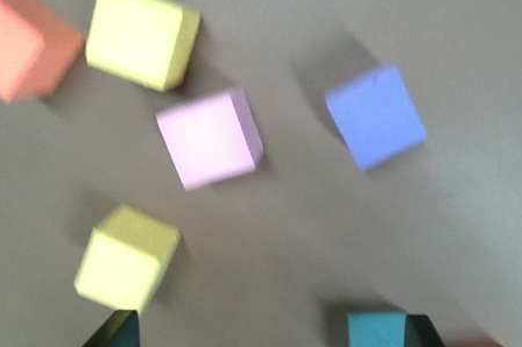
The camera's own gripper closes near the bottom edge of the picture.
<question>Could you tell me the side and height adjustment to line the gripper up with the blue block at (373,112)?</question>
<answer>right: 6.5 cm, up: 8.8 cm</answer>
<question>Sideways, where's the orange-red block at (2,36) compared to the fingertips?</question>
<answer>left: 21.1 cm</answer>
<question>Estimate the left/right move needed to align the gripper with the yellow cube at (142,33).</question>
<answer>left: 10.7 cm</answer>
<question>Follow the gripper's pointing line: does it get within 5 cm of the purple block at (210,133)?</question>
<answer>no</answer>
<question>I need the approach-axis distance from the fingertips to the purple block at (210,133).</question>
<answer>around 19.5 cm</answer>
